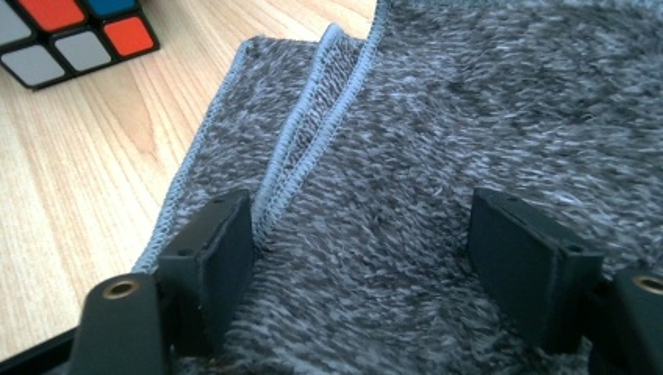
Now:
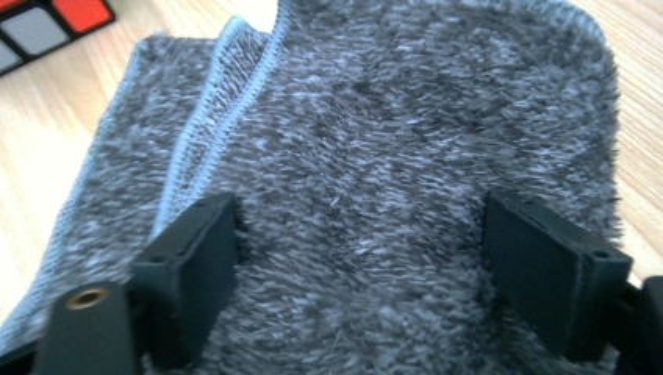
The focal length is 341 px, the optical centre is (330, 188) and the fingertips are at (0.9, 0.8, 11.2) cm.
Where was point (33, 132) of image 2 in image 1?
[83, 139]
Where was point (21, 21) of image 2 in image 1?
[72, 41]
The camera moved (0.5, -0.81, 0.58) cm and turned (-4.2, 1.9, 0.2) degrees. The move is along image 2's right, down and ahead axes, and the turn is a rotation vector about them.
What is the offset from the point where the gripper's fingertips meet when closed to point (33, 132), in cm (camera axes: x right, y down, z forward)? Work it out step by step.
Match in image 1: (83, 139)
Lens distortion: small
Corrected for the turn = (83, 139) rotated by (4.2, -1.9, -0.2) degrees = (62, 112)
Disparity in x = 62 - 33 = 29 px
Pixels from centre = 62 - 330 = -268 px
Depth = (focal length * move right - pixels from centre * move ahead) / disparity = (341 * 0.5 - (-268) * 0.58) / 29 = (170.5 - (-155.44)) / 29 = 325.94 / 29 = 11.2 cm
Right of the camera ~ -9.9 cm
Down from the camera ~ -1.9 cm
From the fingertips = (right, down, depth) - fingertips = (-9.9, -1.9, 11.2) - (0.9, 0.8, 11.2) = (-10.8, -2.7, 0.0) cm
Would the fingertips close on that exact spot? no
